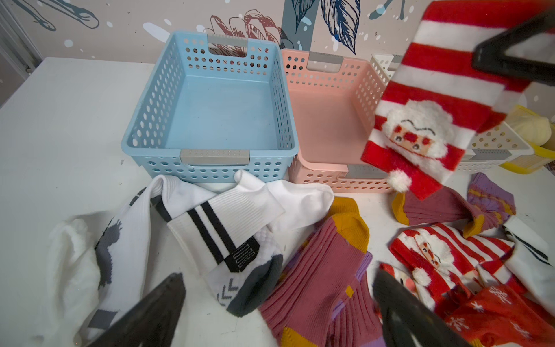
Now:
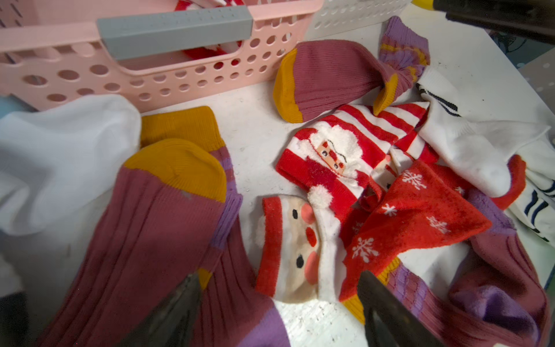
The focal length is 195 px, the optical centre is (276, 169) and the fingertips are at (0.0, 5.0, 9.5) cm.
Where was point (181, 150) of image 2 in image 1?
[353, 219]
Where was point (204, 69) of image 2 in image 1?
[362, 182]
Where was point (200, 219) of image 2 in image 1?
[352, 258]
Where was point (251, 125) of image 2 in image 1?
[374, 216]
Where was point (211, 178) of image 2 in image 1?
[361, 238]
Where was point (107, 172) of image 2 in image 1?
[309, 217]
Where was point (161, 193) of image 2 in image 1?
[336, 236]
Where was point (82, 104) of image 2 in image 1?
[311, 185]
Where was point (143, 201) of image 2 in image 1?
[329, 237]
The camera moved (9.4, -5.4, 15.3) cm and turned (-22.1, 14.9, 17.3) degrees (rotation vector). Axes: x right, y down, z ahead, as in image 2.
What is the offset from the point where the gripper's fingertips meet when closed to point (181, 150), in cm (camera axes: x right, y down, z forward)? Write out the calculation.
Match in image 1: (353, 219)
Lens distortion: small
Without the rotation = (353, 219) rotated by (22.1, -14.9, -17.3) degrees = (298, 126)
Parallax in x = 298 - 181 = 117 px
Pixels from centre = 298 - 276 = 22 px
Depth = (focal length * move right - pixels from centre * move ahead) / parallax = (195 * 9.4 - 22 * 15.3) / 117 = (1833 - 336.6) / 117 = 1496.4 / 117 = 12.8 cm
Right of the camera = (x - centre x) * depth / focal length = (181 - 276) * 12.8 / 195 = -6.2 cm
Down from the camera = (y - centre y) * depth / focal length = (150 - 169) * 12.8 / 195 = -1.2 cm
Offset = (right, down, depth) - fingertips = (-6.2, -1.2, 12.8) - (0.0, 5.0, 9.5) = (-6.2, -6.2, 3.3) cm
Between the fingers? no
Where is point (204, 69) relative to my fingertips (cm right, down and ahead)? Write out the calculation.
Match in image 1: (362, 182)
Lens distortion: small
Without the rotation = (362, 182) rotated by (22.1, -14.9, -17.3) degrees = (299, 88)
Parallax in x = 299 - 204 = 95 px
Pixels from centre = 299 - 276 = 23 px
Depth = (focal length * move right - pixels from centre * move ahead) / parallax = (195 * 9.4 - 23 * 15.3) / 95 = (1833 - 351.9) / 95 = 1481.1 / 95 = 15.6 cm
Right of the camera ≈ -5.8 cm
Down from the camera ≈ -7.5 cm
Offset = (right, down, depth) - fingertips = (-5.8, -7.5, 15.6) - (0.0, 5.0, 9.5) = (-5.8, -12.5, 6.1) cm
Between the fingers? no
